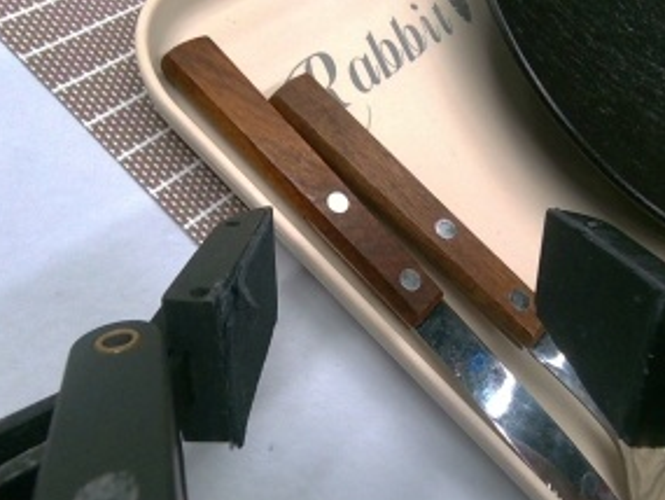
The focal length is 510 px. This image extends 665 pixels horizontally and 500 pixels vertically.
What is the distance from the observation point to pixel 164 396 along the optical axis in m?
0.06

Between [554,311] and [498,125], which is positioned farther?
[498,125]

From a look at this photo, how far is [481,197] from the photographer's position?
0.16m

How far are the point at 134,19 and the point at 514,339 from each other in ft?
0.47

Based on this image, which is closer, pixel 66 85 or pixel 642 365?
pixel 642 365

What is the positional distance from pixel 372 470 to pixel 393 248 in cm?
5.6

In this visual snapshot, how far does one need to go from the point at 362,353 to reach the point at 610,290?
0.07 meters

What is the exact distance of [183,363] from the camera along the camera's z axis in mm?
71

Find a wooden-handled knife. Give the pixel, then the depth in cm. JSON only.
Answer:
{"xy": [292, 176], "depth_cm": 13.3}

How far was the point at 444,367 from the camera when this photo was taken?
132 mm

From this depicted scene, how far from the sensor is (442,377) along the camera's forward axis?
0.436ft

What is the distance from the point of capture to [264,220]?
0.09 m

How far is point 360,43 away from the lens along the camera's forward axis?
0.17 meters

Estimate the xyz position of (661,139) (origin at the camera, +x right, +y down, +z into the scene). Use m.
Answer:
(0.123, -0.041, 0.181)

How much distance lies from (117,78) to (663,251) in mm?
191

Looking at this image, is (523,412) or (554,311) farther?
(523,412)

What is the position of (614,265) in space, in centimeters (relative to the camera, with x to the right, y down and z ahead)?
(4.4, 0.2, 7.6)

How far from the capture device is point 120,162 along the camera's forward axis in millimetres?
136
